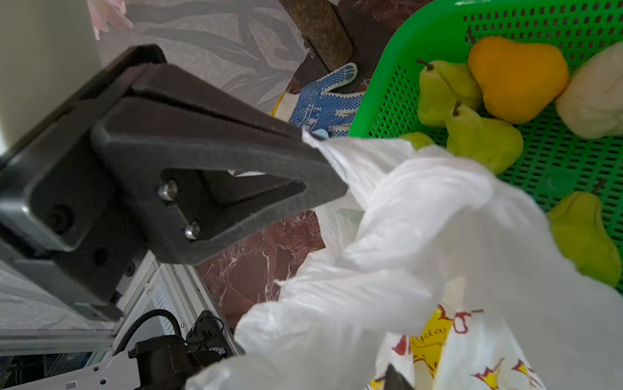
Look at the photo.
Distance of pixel 299,92 relative to pixel 610,97, in cm?
41.7 centimetres
Is the distance from the camera to pixel 441,214 smaller than the distance from the camera to pixel 131,373? Answer yes or no.
yes
distance from camera to pixel 299,92, in cm?
56.2 centimetres
What's the range from the camera to pixel 410,380, in cm?
17.2 centimetres
Distance of pixel 167,343 relative to pixel 410,380, in cm?
34.6 centimetres
